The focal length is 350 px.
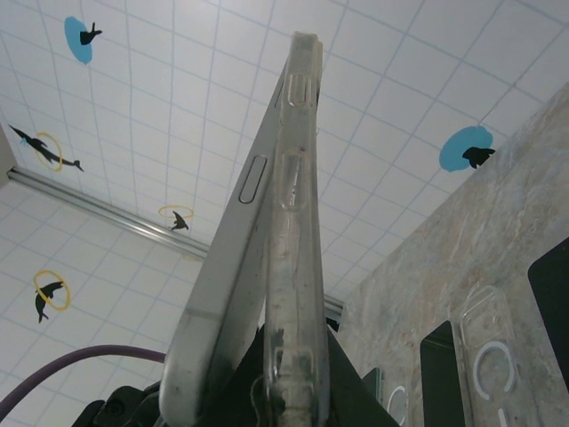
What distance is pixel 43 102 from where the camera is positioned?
2.367 feet

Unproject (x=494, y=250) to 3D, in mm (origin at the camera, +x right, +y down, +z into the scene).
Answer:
(244, 43, 408)

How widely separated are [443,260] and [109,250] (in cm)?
78.1

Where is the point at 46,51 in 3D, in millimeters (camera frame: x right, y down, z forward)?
(-436, -294, 622)

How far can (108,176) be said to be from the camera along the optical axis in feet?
2.768

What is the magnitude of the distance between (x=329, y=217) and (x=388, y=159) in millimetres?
195

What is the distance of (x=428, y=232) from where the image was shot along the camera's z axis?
0.600m

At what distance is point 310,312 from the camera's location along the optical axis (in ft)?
0.237

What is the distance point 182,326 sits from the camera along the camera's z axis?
7.4 centimetres

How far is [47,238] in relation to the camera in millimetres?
857

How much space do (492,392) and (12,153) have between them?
1.112 meters

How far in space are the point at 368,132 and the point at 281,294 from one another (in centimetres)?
52.3

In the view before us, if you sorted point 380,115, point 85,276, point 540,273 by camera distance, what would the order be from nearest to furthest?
1. point 540,273
2. point 380,115
3. point 85,276

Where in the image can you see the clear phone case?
(295, 222)

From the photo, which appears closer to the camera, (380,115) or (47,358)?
(380,115)

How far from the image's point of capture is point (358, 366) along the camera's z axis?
649 millimetres

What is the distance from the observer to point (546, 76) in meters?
0.425

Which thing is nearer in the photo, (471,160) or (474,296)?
(474,296)
